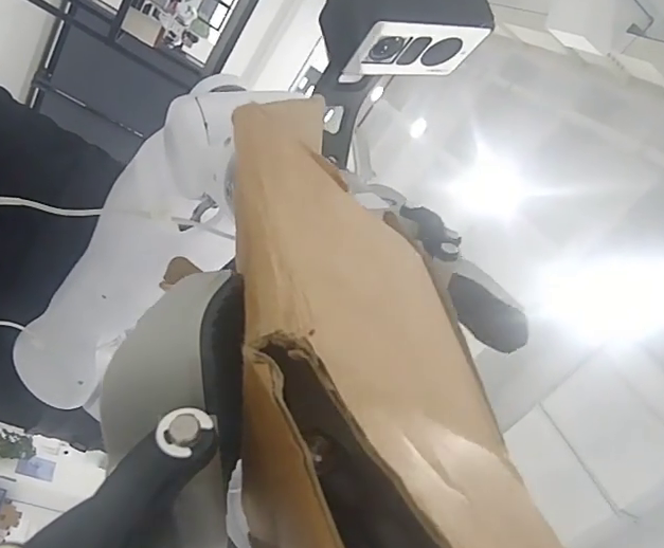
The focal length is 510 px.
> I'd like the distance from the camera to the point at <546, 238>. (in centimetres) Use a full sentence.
Looking through the camera, the point at <546, 238> is about 571 cm away.
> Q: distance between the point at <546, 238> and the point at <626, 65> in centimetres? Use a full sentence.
The point at <626, 65> lies at a distance from the point at <546, 238> of about 187 cm.
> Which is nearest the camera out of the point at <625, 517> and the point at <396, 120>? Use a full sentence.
In the comparison between the point at <625, 517> and the point at <396, 120>, the closer to the camera is the point at <625, 517>.
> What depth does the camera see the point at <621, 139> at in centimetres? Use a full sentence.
Measured from the camera, the point at <621, 139> is 554 cm away.
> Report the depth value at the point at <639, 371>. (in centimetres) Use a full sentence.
Along the camera's viewing axis, the point at <639, 371> is 487 cm out.
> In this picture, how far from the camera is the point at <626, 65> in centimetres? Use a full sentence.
The point at <626, 65> appears at a camera distance of 564 cm.
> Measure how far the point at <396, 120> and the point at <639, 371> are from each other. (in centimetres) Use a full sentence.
The distance from the point at <396, 120> to the point at <639, 371> is 426 cm.
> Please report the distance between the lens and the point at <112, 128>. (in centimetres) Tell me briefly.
The depth of the point at <112, 128> is 343 cm.
